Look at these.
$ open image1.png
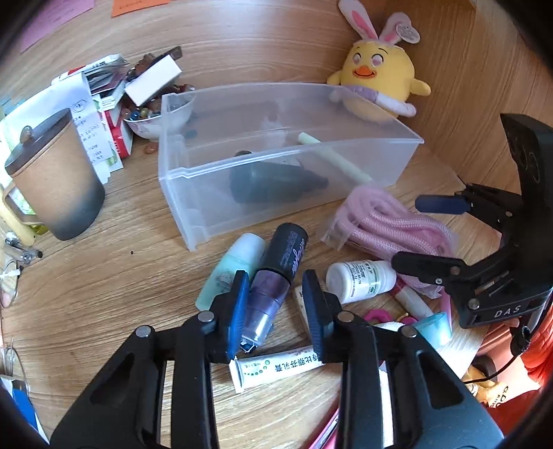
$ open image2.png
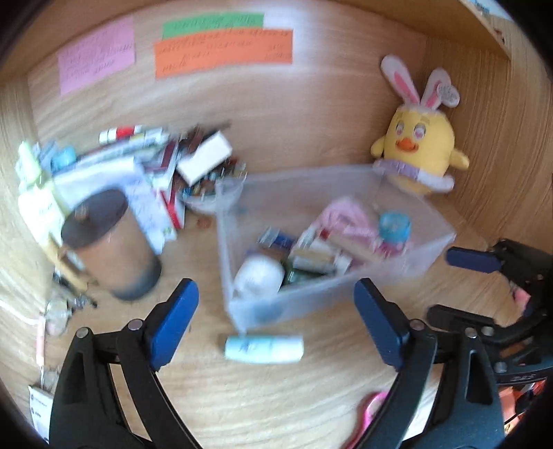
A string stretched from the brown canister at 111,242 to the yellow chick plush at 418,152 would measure 44.2 cm.
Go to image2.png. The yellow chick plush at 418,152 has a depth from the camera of 29.2 cm.
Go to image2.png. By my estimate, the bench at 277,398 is 14.2 cm from the camera.
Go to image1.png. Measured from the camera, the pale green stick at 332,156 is 14.9 cm away.
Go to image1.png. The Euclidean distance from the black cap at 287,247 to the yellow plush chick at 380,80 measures 33.4 cm.
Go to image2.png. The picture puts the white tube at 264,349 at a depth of 16.7 cm.
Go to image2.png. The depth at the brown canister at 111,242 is 14.9 cm.
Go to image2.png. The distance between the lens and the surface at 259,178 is 25.7 cm.
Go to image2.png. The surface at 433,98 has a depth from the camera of 27.1 cm.
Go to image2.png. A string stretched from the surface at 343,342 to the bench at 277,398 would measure 8.5 cm.
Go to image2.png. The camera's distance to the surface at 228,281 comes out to 14.7 cm.
